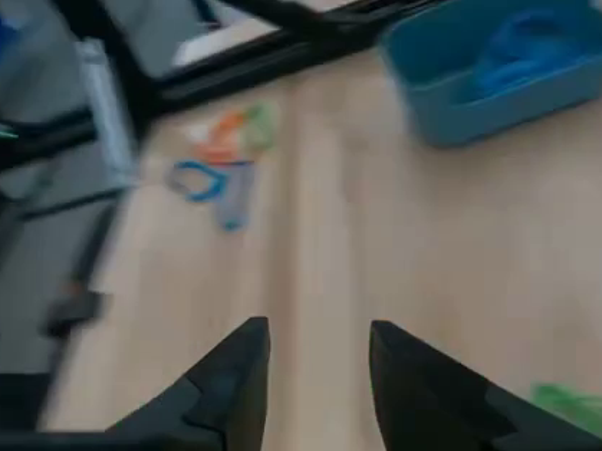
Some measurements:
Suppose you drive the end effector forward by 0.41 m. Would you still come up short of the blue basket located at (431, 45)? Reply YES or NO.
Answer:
NO
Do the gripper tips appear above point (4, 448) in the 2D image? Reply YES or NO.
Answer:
YES
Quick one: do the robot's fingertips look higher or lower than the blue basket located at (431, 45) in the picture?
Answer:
lower
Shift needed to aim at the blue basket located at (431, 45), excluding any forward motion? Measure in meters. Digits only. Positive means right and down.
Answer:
0.109, -0.083
